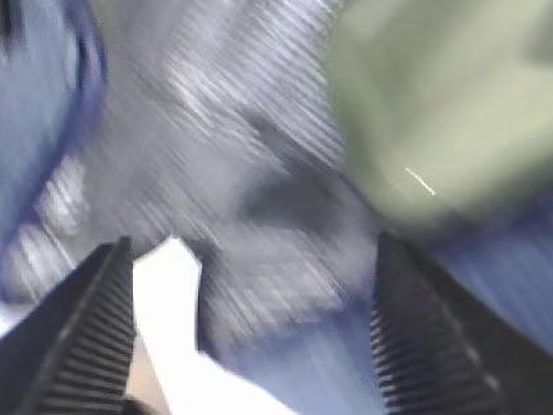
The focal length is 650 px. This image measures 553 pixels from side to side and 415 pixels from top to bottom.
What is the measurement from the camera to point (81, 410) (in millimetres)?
91

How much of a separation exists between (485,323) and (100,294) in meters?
0.054

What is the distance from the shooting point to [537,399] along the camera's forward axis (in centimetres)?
7.3

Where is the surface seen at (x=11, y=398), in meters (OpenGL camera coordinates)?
(-0.028, -0.020, -0.072)

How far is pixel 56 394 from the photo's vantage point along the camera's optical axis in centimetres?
7.8

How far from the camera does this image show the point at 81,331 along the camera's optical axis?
0.290 ft

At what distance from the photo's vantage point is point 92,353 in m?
0.094

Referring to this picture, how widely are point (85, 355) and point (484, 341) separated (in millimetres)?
52

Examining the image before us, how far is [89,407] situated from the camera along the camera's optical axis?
0.094 meters

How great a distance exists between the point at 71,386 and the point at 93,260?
0.086ft

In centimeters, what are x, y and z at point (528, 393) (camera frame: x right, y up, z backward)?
(2.7, -2.0, -7.4)

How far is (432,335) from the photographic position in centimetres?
9.0

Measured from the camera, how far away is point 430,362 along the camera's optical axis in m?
0.091

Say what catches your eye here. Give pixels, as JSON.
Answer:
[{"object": "lunch box", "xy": [479, 72]}]
